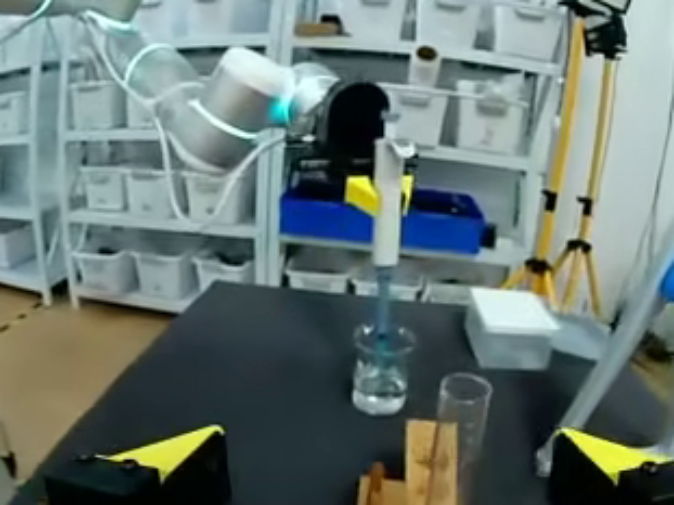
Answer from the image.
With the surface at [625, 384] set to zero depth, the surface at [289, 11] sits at 1.20m.
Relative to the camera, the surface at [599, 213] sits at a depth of 2.22m.
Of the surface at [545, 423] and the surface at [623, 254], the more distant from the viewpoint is the surface at [623, 254].
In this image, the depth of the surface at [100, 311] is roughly 2.30m.
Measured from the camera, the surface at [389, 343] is 0.48m away.
